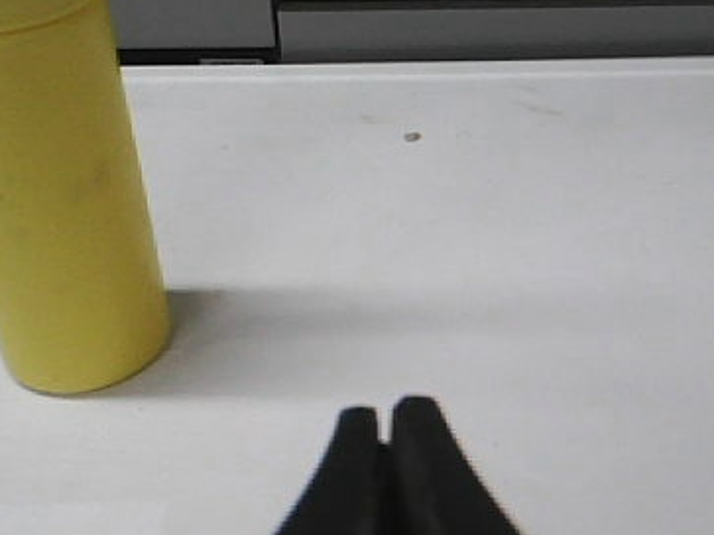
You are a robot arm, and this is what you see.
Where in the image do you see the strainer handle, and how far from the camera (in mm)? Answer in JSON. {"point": null, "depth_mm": null}
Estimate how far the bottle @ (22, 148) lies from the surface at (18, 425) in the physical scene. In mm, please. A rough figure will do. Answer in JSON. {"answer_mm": 108}
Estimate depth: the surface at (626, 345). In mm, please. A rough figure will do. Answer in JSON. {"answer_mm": 372}
